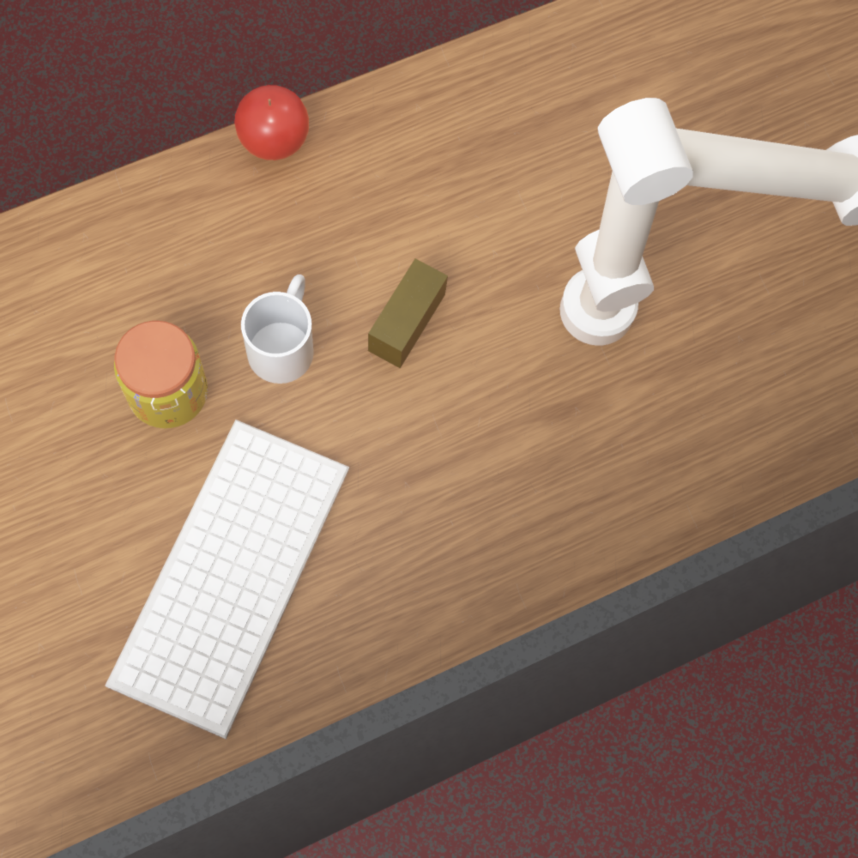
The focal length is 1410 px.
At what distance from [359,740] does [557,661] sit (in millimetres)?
164

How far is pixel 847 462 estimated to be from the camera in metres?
1.506

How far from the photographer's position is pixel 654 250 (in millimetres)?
1573

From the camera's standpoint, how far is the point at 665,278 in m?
1.562

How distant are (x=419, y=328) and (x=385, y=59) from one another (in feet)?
3.240

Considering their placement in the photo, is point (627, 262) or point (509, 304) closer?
point (627, 262)

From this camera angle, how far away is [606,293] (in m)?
1.406

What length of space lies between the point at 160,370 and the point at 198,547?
18.6 centimetres

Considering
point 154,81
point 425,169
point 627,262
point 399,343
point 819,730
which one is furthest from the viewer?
point 154,81

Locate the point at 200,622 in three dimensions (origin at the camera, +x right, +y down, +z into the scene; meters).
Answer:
(-0.228, 0.193, 1.403)

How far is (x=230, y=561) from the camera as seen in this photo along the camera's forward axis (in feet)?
4.681

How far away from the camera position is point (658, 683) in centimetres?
204.6

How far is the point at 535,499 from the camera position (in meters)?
1.477

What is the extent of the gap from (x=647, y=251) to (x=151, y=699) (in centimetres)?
71.9

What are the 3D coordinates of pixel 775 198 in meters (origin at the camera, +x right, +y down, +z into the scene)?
(0.393, -0.262, 1.600)

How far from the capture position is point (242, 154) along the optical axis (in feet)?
5.198

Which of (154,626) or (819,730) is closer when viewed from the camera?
(154,626)
